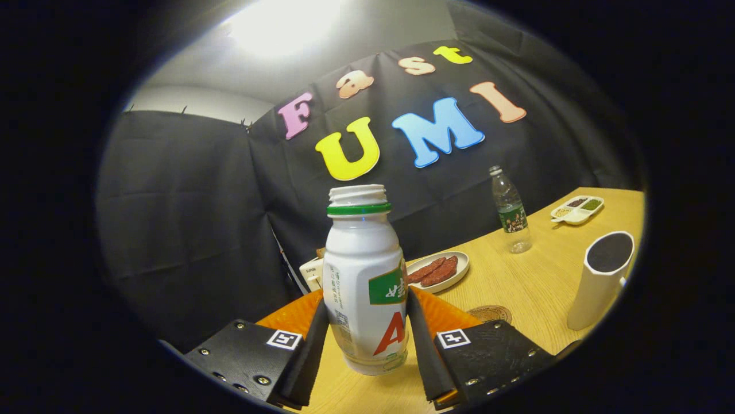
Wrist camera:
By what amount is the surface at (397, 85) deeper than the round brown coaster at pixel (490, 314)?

52 cm

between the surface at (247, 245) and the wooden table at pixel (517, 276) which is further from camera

the surface at (247, 245)

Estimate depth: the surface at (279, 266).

83 cm

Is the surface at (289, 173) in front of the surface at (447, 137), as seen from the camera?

no

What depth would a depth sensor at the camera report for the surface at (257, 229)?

80 cm

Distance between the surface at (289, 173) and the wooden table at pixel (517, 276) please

100 cm

